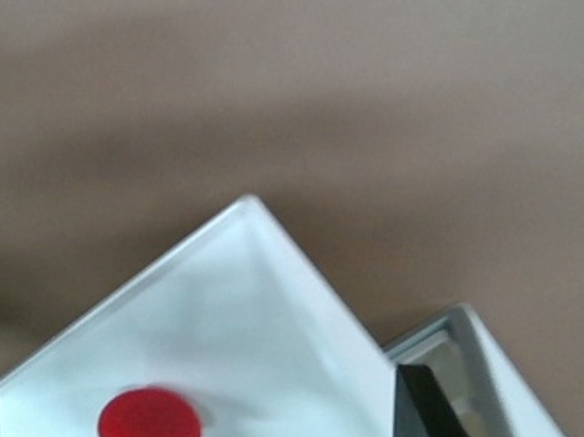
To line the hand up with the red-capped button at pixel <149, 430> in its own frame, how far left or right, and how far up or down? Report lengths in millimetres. The in-plane displacement from the gripper axis to the red-capped button at pixel <149, 430> amounts to 24 mm to the left and 59 mm down.
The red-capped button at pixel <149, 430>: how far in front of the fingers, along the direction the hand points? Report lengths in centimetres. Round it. The approach-axis offset between the TCP and the red-capped button at pixel <149, 430> is 8 cm.
